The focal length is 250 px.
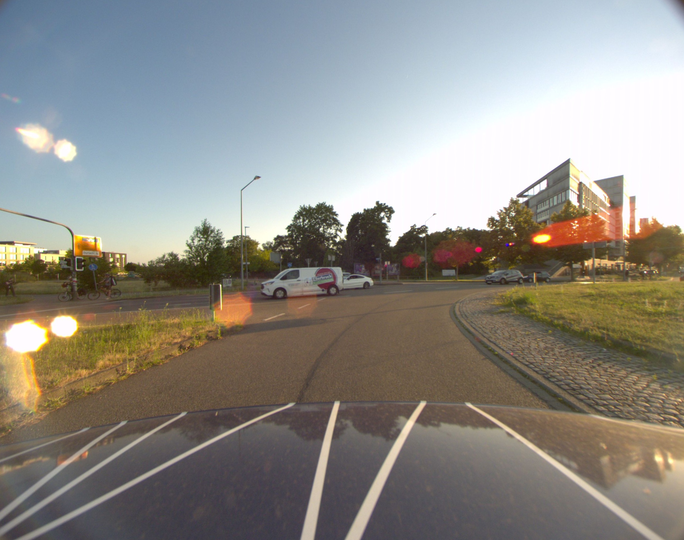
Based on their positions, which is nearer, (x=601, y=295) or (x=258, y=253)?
(x=601, y=295)

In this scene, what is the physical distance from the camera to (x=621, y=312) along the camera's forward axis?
7.46 metres

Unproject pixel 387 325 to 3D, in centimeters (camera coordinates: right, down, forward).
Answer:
(135, 167, 772)

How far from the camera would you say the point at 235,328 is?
7.46m

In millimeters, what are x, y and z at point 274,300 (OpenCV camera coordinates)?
(-4228, 1910, 15606)

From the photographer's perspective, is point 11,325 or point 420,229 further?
point 420,229

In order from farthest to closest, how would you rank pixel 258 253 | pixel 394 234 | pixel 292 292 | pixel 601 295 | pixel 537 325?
pixel 258 253 → pixel 394 234 → pixel 292 292 → pixel 601 295 → pixel 537 325

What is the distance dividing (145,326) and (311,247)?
66537 millimetres

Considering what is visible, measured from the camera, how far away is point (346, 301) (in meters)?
13.9

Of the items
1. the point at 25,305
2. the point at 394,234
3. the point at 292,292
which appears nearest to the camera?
the point at 292,292

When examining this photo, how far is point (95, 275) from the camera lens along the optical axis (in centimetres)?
2354

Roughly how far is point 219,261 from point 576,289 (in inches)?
1216

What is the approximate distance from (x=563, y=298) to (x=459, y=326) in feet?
23.9

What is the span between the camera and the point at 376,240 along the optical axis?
5185cm

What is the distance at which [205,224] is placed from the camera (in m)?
28.7

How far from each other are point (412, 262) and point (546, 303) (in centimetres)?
4765

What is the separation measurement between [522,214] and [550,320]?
43537mm

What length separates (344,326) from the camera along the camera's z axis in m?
7.67

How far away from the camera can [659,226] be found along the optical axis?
168ft

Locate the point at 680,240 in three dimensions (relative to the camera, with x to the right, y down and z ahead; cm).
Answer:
(6366, -552, 4938)

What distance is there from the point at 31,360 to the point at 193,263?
2567 cm

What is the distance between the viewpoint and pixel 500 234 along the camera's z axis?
4050cm

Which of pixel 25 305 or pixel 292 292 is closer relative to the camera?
pixel 292 292
